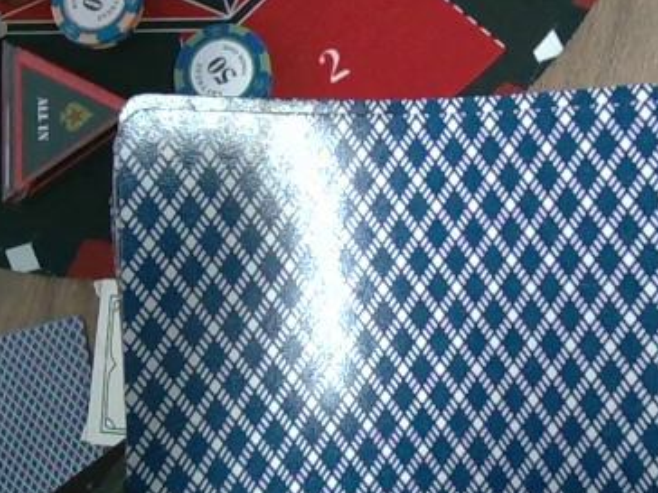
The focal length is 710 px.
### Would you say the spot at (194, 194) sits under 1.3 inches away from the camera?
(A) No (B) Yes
A

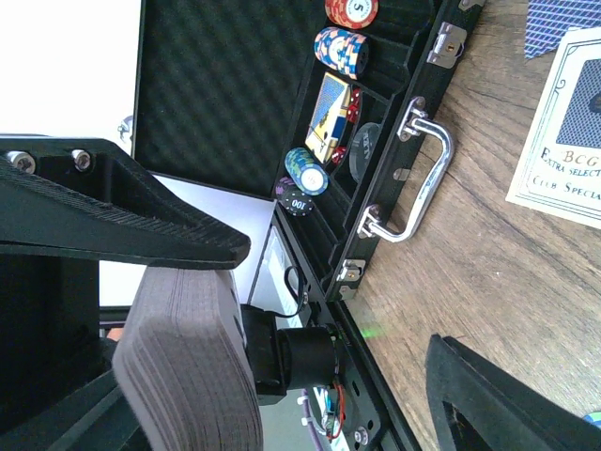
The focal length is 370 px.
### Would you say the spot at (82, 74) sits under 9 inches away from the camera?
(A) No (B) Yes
A

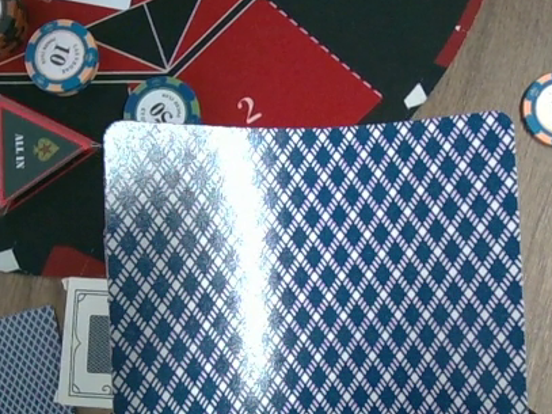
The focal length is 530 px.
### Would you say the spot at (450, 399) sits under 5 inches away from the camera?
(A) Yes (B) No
A

